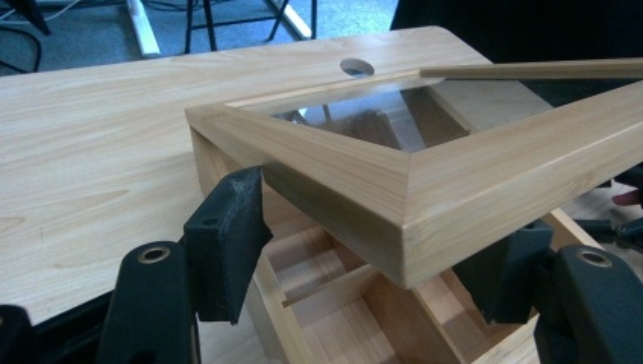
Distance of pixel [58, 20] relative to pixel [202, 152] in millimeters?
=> 1709 mm.
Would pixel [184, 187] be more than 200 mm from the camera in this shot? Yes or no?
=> Yes.
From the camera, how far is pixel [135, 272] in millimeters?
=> 63 mm.
